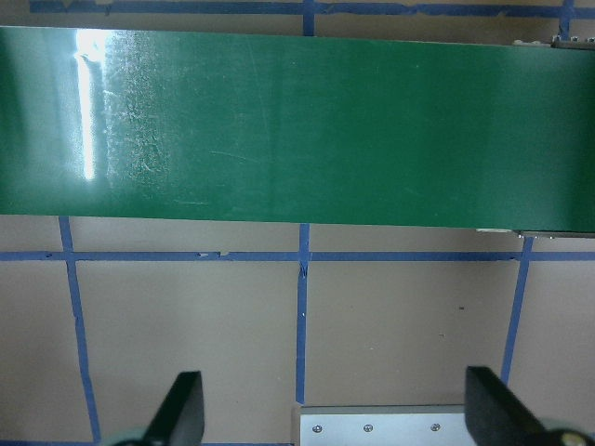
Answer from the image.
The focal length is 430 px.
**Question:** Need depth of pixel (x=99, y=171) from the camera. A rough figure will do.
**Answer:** ~355 millimetres

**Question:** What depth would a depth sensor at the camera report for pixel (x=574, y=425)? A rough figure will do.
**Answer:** ~527 millimetres

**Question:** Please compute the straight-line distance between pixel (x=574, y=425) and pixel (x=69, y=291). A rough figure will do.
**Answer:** ~613 millimetres

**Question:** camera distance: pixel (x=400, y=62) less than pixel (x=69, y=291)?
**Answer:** yes

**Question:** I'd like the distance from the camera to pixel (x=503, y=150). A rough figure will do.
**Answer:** ~356 millimetres

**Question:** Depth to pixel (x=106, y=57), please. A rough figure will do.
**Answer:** ~334 millimetres

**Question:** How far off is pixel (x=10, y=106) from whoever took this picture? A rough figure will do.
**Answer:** ~343 millimetres

